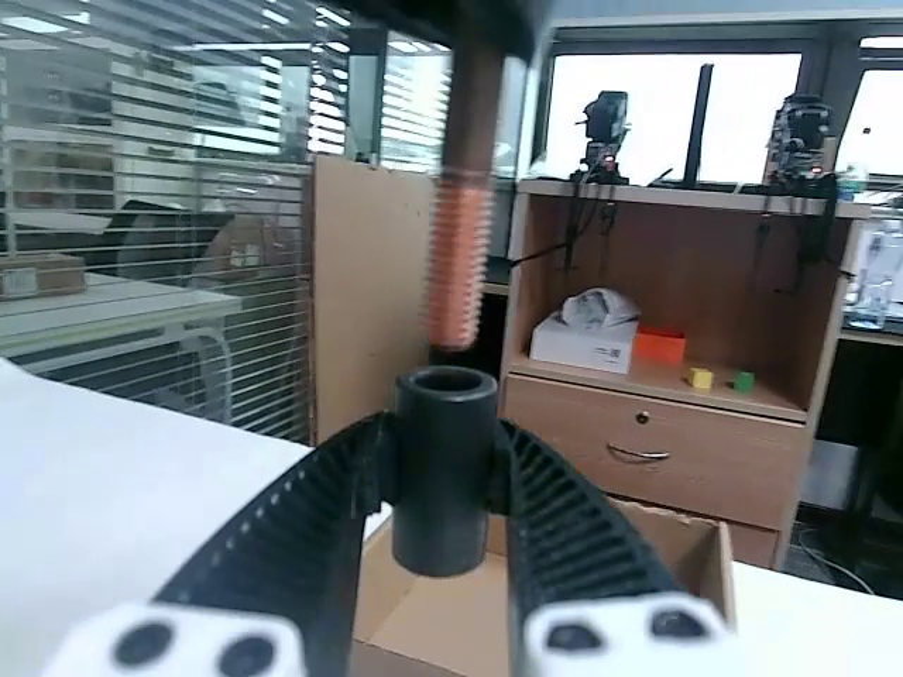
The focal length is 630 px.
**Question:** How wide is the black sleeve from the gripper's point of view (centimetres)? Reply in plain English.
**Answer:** Close to 1.9 centimetres.

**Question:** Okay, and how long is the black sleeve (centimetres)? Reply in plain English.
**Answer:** I'd say 4.5 centimetres.

